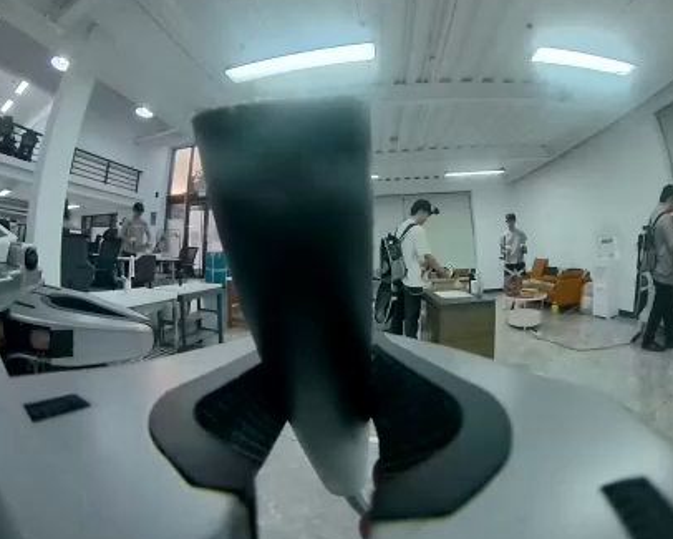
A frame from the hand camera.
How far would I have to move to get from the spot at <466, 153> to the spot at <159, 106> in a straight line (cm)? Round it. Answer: 476 cm
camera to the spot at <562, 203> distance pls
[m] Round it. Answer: 3.46 m
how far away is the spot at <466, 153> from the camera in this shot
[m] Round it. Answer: 3.78 m
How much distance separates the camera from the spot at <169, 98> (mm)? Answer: 2083 mm
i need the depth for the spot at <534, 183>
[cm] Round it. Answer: 415 cm
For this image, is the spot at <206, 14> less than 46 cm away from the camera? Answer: No
